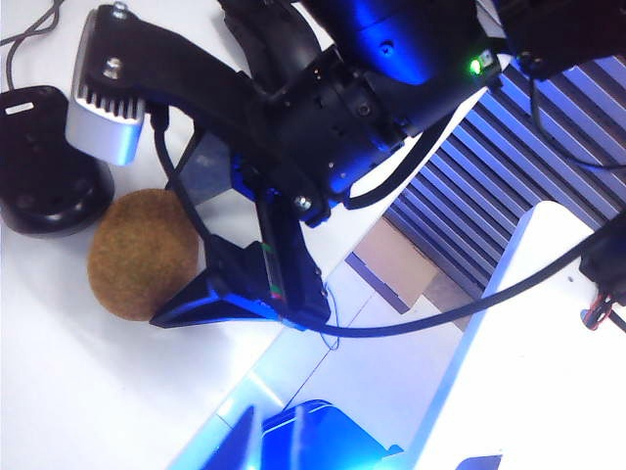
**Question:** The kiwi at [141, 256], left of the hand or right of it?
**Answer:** left

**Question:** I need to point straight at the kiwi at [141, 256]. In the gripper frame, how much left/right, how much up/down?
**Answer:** left by 0.079 m, down by 0.034 m

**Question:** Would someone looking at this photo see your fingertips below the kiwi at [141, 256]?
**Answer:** yes

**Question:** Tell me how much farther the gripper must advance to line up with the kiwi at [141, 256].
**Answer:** 0.119 m

